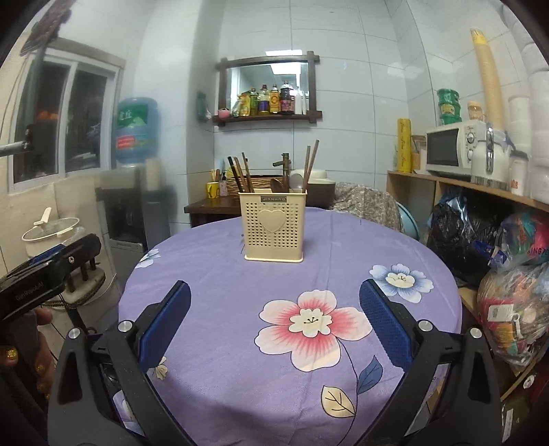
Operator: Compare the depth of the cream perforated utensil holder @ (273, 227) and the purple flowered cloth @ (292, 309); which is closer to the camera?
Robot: the purple flowered cloth
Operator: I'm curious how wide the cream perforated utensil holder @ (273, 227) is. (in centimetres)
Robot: roughly 12.9 centimetres
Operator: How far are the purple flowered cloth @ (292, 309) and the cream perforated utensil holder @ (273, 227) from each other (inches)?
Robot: roughly 7.4 inches
